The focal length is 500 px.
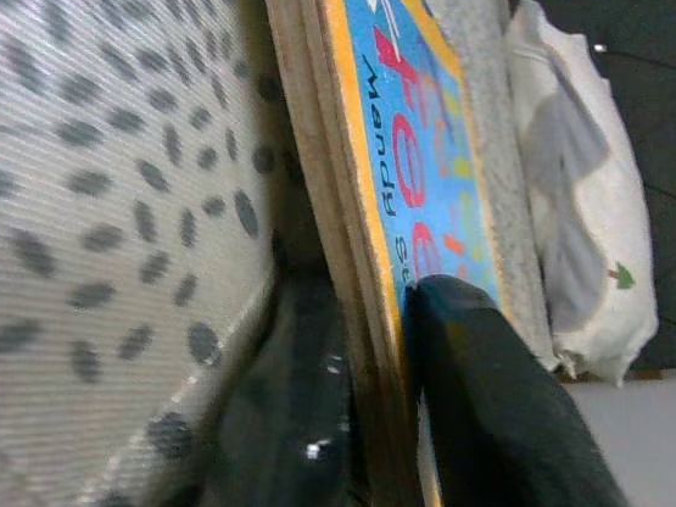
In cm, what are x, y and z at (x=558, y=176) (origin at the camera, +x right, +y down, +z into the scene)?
(33.6, -11.8, 75.6)

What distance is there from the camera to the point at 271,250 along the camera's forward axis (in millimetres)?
94

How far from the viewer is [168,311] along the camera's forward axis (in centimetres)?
6.9

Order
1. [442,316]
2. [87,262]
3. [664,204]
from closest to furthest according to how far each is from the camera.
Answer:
[87,262] → [442,316] → [664,204]

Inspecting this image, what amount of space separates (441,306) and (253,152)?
45 mm

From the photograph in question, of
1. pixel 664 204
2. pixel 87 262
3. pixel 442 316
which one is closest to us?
pixel 87 262

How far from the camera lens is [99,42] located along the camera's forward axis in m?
0.065

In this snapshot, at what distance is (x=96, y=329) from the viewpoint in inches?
2.39

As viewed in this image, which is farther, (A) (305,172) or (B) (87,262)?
(A) (305,172)

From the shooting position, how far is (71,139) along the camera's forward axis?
0.199 feet

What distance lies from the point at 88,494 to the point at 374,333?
4.5cm

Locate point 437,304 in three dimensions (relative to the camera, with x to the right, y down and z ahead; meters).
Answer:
(0.017, 0.009, 0.085)

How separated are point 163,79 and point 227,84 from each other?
1.7 centimetres

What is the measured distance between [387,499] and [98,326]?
58mm

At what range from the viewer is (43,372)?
0.183 ft

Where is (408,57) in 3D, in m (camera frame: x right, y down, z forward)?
(0.020, -0.055, 0.140)

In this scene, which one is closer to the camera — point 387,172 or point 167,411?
point 167,411

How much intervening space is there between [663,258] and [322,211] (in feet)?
3.223

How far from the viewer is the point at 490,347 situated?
0.071m

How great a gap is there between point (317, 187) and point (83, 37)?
4.0cm

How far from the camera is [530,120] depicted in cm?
75.6

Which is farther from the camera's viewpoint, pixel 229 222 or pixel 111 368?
pixel 229 222

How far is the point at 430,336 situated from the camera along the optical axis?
8.3 centimetres
